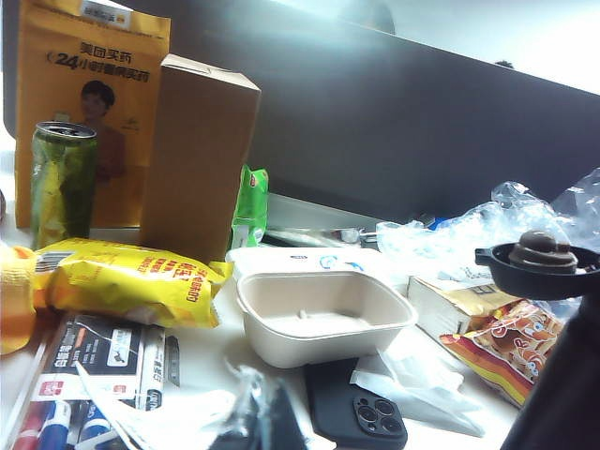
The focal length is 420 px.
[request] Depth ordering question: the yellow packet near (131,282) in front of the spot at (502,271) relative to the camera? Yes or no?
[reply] No.
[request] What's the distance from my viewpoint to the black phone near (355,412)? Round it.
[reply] 0.35 m.
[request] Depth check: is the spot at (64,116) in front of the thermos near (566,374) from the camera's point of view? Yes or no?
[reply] No.
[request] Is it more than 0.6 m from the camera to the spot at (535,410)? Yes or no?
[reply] No.
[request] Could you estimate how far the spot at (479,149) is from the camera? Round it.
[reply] 0.72 m.
